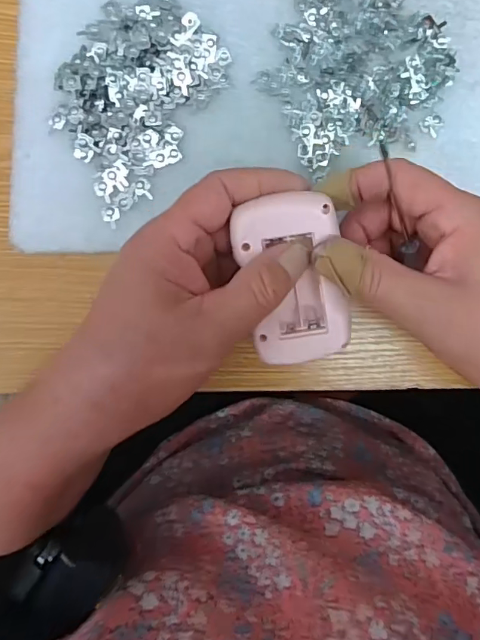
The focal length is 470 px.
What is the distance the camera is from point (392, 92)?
10.48 inches

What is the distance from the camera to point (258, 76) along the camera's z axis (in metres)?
0.272

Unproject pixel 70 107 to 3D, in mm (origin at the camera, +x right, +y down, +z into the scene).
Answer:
(-98, -128, 274)

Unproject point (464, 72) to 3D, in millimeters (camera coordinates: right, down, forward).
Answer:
(147, -163, 268)

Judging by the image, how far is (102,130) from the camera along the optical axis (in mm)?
275

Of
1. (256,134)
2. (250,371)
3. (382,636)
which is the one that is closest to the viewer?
(382,636)

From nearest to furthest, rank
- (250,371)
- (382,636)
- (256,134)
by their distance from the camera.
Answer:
(382,636) < (256,134) < (250,371)

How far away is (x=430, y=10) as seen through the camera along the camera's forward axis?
0.262 metres

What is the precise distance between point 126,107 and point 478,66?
0.747ft

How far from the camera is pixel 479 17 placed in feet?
0.861

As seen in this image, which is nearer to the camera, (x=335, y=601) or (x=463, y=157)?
(x=335, y=601)

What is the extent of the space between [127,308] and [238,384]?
0.112 m

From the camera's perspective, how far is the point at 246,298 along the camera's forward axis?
206 millimetres

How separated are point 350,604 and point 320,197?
0.194m

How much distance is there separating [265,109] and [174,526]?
0.264m

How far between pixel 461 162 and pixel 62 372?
10.17 inches

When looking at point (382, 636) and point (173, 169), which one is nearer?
point (382, 636)

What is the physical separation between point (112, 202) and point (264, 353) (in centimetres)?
12.9

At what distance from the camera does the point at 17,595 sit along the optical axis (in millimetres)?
277

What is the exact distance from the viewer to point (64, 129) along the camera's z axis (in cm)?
27.8

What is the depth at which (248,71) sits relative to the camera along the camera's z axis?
271 millimetres

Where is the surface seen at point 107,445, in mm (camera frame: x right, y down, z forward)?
(-53, 48, 223)
